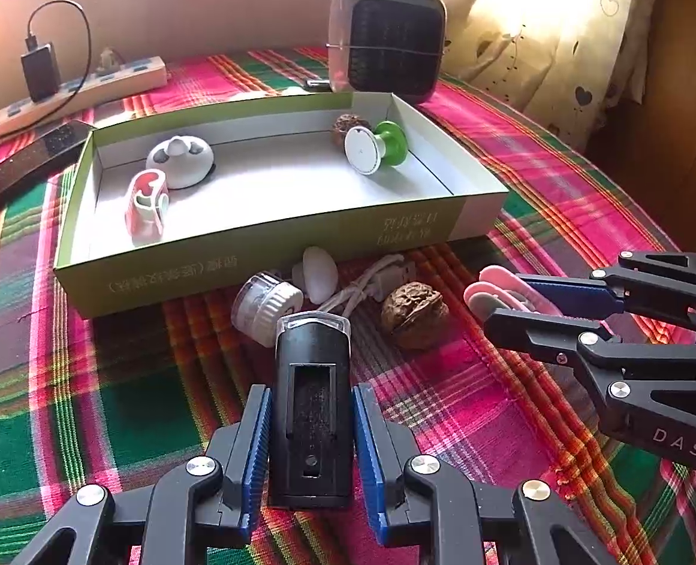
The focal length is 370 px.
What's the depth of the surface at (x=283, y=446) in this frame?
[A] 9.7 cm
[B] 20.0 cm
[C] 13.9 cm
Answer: [A] 9.7 cm
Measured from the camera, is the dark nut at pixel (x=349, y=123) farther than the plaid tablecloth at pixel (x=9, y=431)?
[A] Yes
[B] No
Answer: [A] Yes
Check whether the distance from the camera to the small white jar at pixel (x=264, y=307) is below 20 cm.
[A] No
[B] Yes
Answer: [B] Yes
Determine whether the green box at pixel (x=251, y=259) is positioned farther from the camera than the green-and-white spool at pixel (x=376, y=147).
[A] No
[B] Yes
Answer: [A] No
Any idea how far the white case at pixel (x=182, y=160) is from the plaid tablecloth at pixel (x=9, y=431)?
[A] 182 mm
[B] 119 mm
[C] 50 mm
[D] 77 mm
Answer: [A] 182 mm
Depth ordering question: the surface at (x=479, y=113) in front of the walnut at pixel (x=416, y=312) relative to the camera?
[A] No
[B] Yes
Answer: [A] No
